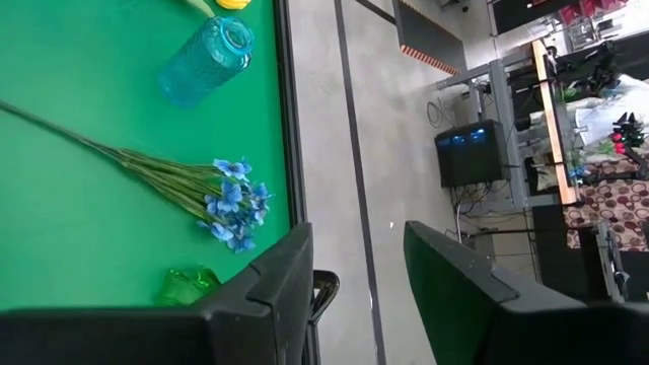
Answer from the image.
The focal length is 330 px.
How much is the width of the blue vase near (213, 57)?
About 5.2 cm.
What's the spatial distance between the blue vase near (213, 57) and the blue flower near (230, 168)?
About 11.8 cm.
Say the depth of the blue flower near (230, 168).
About 36.5 cm.
